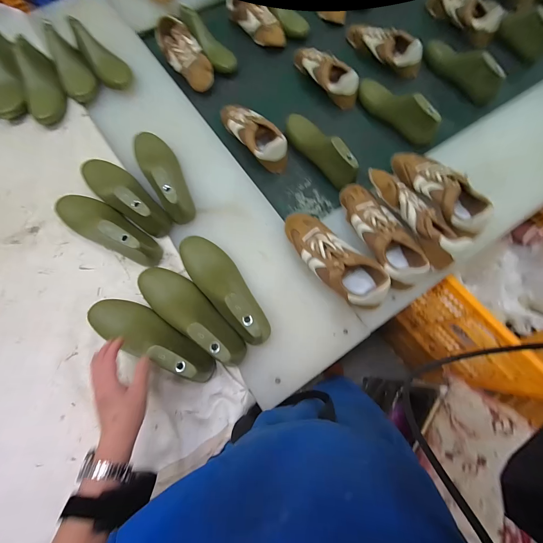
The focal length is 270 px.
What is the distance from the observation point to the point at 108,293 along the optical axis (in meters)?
0.546

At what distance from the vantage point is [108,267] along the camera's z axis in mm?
559

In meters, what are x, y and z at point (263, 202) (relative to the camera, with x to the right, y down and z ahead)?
(-0.017, -0.154, 0.602)

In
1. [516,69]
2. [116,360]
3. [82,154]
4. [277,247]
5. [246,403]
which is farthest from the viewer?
[516,69]

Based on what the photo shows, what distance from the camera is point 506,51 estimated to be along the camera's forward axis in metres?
0.892

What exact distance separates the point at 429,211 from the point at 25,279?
2.730 ft

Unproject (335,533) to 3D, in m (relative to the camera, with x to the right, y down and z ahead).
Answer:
(0.038, 0.153, 0.158)

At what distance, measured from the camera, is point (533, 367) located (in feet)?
2.037

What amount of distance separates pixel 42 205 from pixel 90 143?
0.185m

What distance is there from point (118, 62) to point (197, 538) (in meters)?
0.919

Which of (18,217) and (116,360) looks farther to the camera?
(18,217)

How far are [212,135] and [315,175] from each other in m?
0.276

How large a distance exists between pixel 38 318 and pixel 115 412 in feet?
1.128

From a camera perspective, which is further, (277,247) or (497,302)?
(497,302)

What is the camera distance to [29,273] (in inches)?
22.04

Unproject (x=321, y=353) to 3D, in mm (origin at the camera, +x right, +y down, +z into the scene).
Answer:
(93, 154, 502)

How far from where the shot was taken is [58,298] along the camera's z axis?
0.549 m

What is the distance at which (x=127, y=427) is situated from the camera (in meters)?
0.338

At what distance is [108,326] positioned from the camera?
19.04 inches

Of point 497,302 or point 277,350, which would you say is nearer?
point 277,350

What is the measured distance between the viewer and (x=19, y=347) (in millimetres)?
524

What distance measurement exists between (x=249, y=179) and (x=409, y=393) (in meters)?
0.720

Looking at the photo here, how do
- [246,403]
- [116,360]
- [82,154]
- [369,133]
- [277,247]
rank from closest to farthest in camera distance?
[116,360]
[246,403]
[277,247]
[82,154]
[369,133]
